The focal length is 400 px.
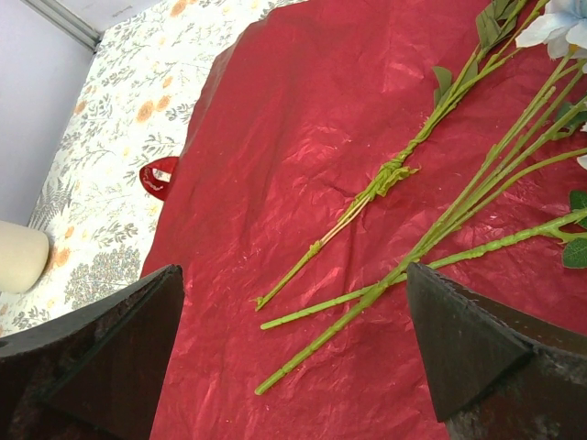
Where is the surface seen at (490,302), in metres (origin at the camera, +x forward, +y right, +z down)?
(0.101, 0.051, 0.021)

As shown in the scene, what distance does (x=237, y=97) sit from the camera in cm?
44.0

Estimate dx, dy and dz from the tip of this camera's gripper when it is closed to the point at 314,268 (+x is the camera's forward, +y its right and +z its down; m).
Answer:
(0.181, 0.017, 0.020)

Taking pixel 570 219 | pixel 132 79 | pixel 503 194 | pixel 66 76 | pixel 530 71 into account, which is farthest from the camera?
pixel 66 76

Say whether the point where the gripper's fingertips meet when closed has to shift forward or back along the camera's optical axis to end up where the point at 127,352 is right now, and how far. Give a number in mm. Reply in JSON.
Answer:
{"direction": "back", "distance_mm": 49}

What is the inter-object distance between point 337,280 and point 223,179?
7.18 inches

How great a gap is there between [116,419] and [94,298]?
449 millimetres

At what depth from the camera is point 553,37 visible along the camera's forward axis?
0.642ft

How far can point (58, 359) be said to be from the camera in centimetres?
7.2

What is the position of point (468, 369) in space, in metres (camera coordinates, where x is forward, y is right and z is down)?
(0.095, 0.042, 0.036)

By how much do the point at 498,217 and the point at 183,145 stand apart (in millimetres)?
376

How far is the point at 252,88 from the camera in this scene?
0.43 m

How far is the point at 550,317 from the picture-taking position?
0.23 m

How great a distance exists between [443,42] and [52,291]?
0.57 m

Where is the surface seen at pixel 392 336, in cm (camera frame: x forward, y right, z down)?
(27.5, 6.9, 8.2)

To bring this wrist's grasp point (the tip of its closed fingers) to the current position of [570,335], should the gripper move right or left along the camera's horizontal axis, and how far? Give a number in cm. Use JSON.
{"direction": "right", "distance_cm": 5.6}

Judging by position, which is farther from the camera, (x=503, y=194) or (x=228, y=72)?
(x=228, y=72)

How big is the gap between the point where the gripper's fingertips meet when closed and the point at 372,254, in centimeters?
16.7

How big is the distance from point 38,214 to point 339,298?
1.936ft

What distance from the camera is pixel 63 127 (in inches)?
30.80

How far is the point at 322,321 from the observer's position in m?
0.31

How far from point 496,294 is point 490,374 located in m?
0.19

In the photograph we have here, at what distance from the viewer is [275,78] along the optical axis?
1.357ft

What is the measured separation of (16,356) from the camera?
0.06 meters

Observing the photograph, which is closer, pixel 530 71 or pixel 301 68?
pixel 530 71

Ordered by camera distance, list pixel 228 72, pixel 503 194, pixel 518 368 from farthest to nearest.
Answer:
1. pixel 228 72
2. pixel 503 194
3. pixel 518 368

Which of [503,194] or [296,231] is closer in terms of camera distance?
[503,194]
